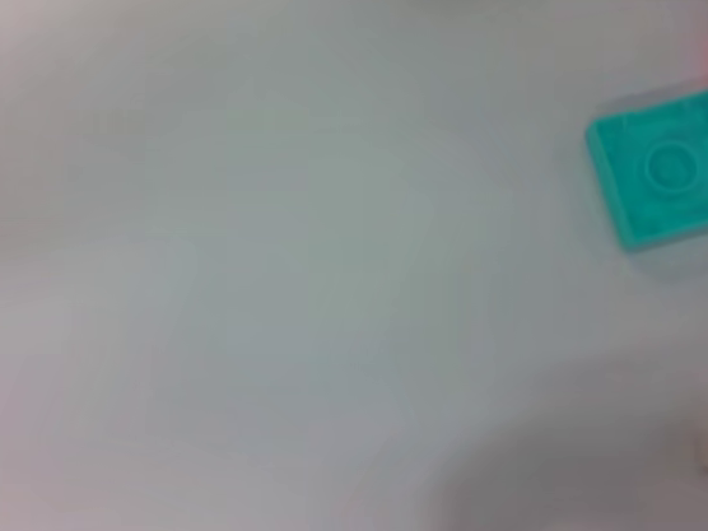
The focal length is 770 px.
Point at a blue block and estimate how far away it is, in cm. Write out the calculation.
Position in the image: (655, 153)
Edge pixels: (649, 108), (681, 235)
Span in the image = √((681 - 649)² + (235 - 108)²) = 131 px
True span ≈ 3.3 cm
Depth = focal length × true span / span in the image = 770 × 3.3 / 131 = 19.4 cm
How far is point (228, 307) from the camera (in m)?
0.205
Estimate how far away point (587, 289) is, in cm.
19.8
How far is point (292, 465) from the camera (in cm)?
19.5
